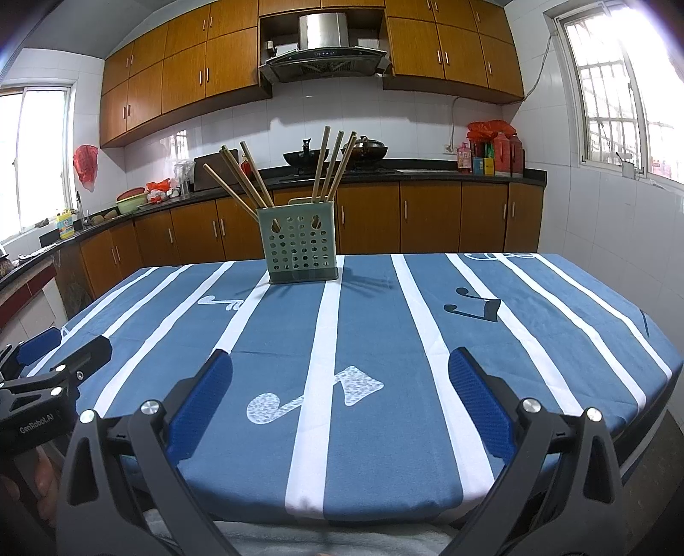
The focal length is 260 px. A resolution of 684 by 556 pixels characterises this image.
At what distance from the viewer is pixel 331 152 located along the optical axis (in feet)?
6.294

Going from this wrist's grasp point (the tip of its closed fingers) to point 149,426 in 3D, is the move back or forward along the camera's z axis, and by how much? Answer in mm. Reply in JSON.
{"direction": "back", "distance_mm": 76}

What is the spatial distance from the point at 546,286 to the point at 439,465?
1.428 ft

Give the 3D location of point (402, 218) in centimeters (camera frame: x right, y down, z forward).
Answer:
(38.6, -37.9, 158.1)

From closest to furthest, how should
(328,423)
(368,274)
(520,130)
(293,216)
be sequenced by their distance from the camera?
(328,423) < (293,216) < (368,274) < (520,130)

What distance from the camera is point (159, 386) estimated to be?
237mm

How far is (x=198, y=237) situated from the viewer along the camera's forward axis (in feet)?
5.193

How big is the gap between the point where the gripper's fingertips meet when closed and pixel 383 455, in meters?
0.120

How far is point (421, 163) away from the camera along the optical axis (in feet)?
6.409

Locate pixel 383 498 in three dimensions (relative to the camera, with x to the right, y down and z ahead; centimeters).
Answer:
(3.1, 16.0, 14.0)

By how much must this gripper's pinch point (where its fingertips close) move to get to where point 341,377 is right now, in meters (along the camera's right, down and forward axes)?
(0.000, 0.067, 0.134)

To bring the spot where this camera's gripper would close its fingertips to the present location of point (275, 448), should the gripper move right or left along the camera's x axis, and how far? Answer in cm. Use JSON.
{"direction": "left", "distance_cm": 5.7}

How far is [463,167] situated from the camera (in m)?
1.876

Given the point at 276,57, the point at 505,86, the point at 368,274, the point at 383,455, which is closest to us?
the point at 383,455

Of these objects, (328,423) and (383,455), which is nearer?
(383,455)

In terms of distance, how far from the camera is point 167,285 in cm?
51.0

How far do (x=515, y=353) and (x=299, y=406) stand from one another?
10.18 inches

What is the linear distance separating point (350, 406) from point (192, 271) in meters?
0.529

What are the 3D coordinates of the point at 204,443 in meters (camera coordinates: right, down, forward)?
(-0.124, 0.149, 0.179)

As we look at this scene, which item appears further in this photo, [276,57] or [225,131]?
[225,131]

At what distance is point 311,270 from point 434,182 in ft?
4.357

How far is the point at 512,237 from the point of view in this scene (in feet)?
5.337

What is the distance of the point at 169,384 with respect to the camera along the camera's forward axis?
24.2cm

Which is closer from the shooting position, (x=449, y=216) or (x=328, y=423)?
(x=328, y=423)

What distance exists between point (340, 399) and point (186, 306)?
0.339 m

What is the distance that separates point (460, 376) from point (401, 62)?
199.2 centimetres

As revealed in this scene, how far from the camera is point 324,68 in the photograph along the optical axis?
4.791 feet
